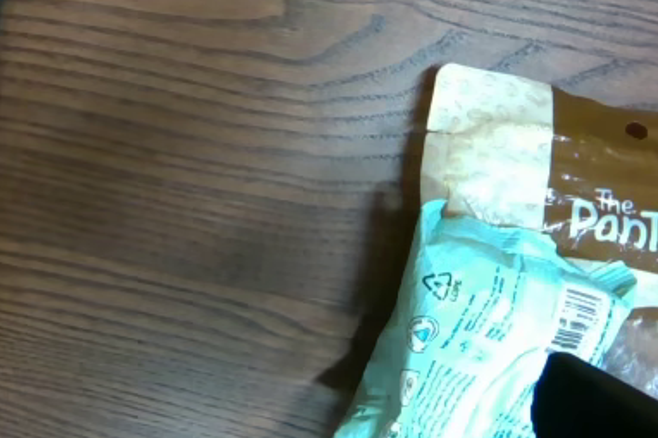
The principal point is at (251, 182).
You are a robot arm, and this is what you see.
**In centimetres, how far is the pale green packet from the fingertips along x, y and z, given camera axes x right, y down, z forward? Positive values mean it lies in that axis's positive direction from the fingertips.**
(8.2, 0.7, 8.5)

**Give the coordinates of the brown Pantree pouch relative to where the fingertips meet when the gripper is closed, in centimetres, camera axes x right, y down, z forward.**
(14.4, -3.1, 10.0)

